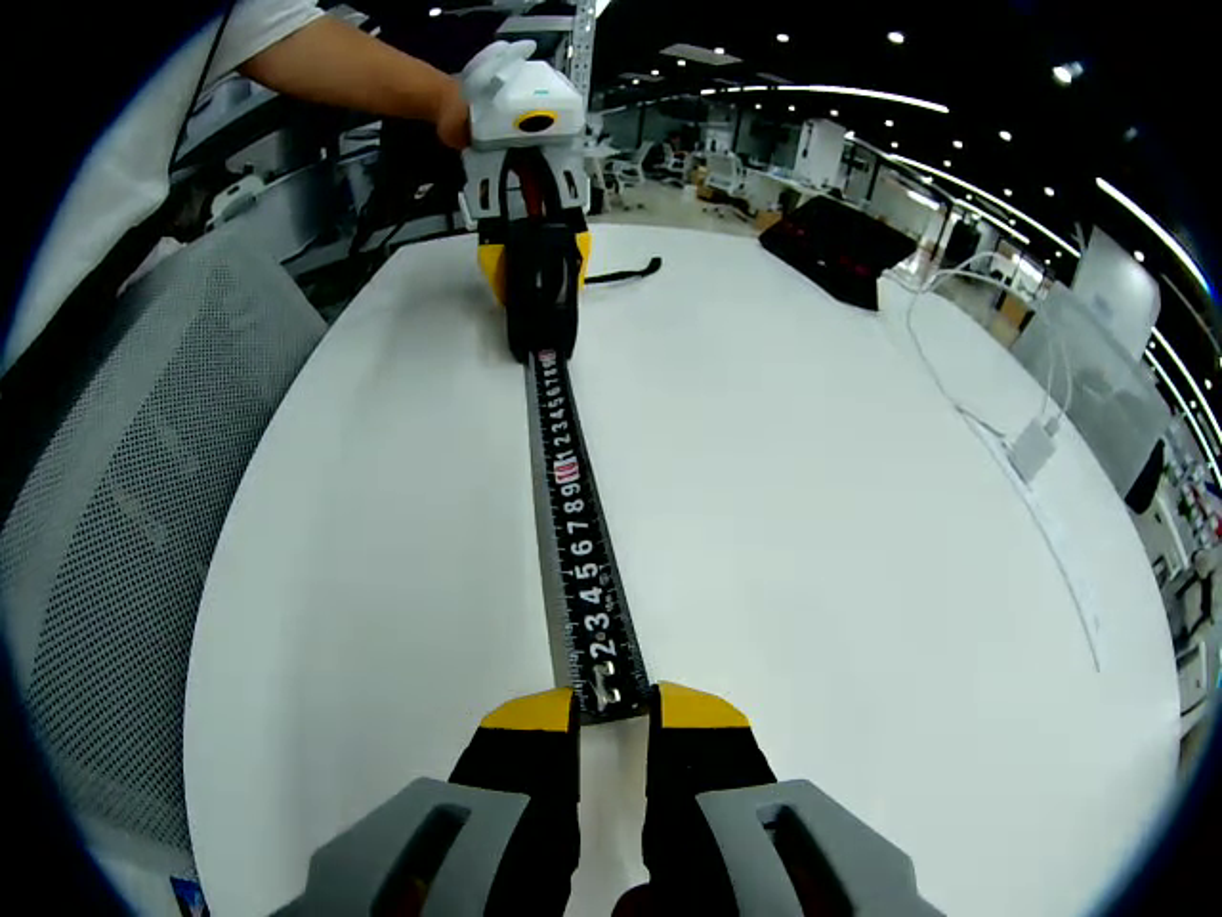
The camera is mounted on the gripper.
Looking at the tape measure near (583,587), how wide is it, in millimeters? 27
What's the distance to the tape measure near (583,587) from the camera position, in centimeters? 14.0
